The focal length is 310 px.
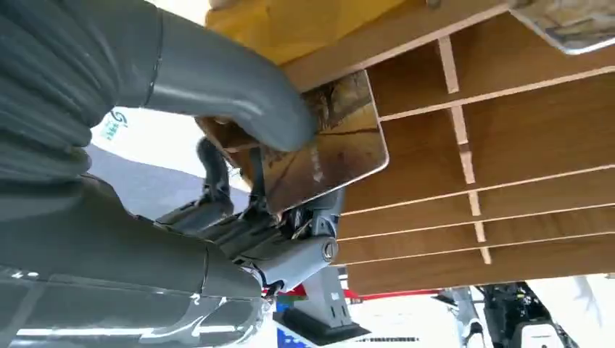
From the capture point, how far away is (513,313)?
172.8cm

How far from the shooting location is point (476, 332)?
1.684 metres

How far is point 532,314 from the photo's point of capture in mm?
1737

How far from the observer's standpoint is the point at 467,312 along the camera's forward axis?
172.6 centimetres

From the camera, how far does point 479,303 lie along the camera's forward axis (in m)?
1.862

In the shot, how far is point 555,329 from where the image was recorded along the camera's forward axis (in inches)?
63.98

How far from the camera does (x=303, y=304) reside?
139.1 centimetres

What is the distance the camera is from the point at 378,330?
7.438m
